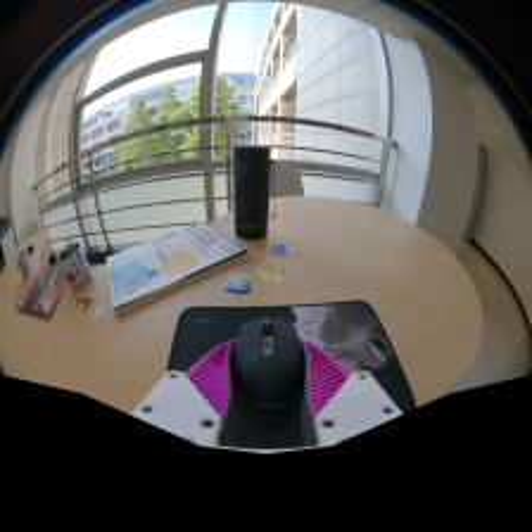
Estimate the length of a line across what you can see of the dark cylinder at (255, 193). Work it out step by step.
Actual size ≈ 6.7 cm
Edge pixels: (236, 193), (267, 193)
Size in pixels = 267 - 236 = 31 px
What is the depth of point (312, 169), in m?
1.588
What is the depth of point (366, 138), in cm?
147.3
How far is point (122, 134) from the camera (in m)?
1.099
